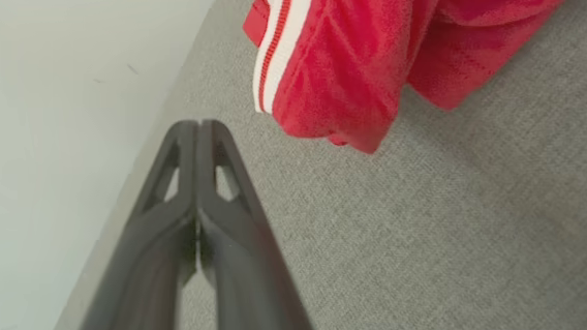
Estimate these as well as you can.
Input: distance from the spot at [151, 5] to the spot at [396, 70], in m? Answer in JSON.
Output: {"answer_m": 0.510}
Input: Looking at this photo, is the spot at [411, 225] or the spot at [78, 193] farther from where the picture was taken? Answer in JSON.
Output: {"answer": "spot at [78, 193]"}
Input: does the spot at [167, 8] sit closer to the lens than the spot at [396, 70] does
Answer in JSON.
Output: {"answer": false}
